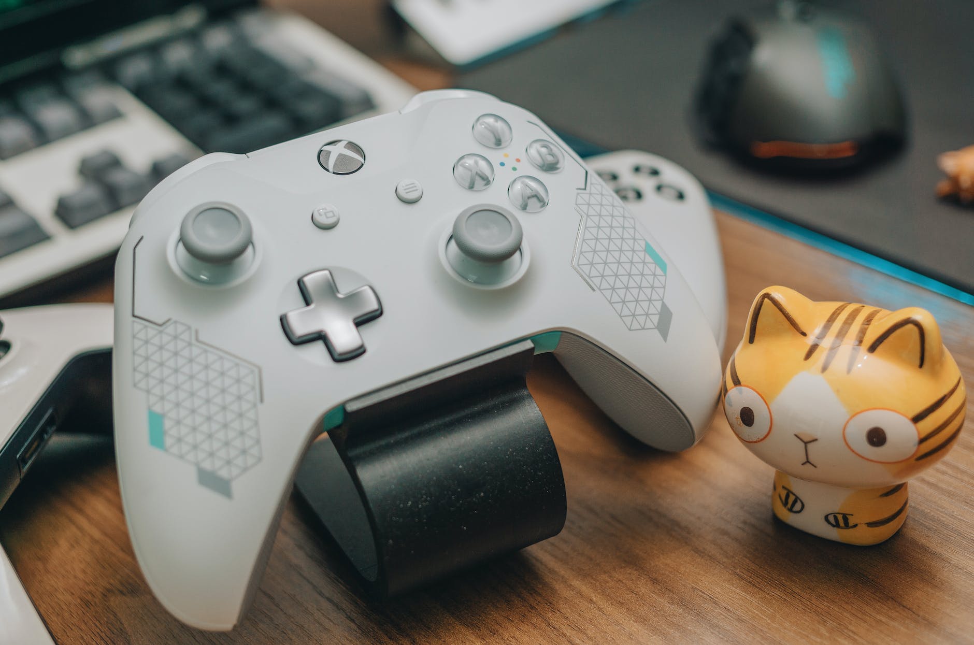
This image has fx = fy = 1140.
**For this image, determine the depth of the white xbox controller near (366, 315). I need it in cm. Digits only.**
27.1

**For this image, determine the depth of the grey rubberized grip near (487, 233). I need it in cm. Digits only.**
27.4

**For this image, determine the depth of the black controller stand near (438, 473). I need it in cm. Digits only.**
27.4

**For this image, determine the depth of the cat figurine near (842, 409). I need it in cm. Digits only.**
26.1

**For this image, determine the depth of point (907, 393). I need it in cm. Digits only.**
25.9

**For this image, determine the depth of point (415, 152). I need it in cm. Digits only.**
29.5

